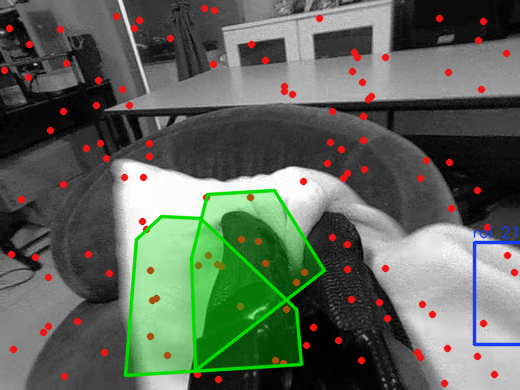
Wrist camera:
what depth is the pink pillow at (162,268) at 4.9 inches
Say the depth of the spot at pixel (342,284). 2.5 inches
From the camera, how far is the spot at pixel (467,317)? 2.9 inches
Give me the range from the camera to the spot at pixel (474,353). 2.8 inches
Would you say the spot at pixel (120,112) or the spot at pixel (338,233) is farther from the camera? the spot at pixel (120,112)
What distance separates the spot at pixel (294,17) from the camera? 50.9 inches
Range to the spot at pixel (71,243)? 27.9 inches
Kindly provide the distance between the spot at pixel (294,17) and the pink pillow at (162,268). 54.4 inches
